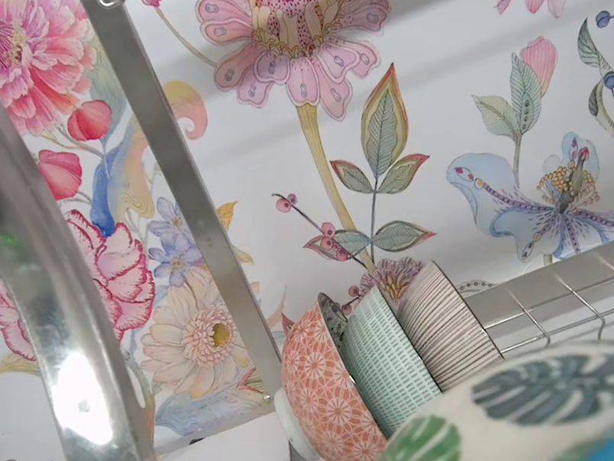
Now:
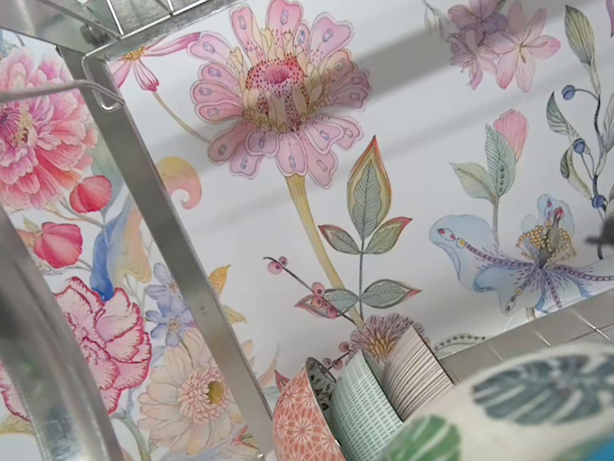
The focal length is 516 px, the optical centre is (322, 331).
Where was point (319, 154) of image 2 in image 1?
[332, 82]
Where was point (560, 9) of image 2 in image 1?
out of view
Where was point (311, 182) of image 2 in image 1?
[323, 113]
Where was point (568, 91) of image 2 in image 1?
[602, 18]
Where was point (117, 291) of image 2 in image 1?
[119, 226]
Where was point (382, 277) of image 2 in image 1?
[395, 218]
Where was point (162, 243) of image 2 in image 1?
[168, 173]
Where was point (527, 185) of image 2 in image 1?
[552, 122]
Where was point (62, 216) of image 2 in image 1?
[60, 144]
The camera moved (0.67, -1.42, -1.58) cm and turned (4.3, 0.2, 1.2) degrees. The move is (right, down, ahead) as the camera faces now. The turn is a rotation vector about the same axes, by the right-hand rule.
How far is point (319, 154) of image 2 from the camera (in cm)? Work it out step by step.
In image 1: (332, 82)
Lens distortion: small, but non-square pixels can throw off triangulation
Depth ≈ 46.5 cm
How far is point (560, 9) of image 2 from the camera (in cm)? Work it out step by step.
In image 1: out of view, so can't triangulate
Depth ≈ 44.2 cm
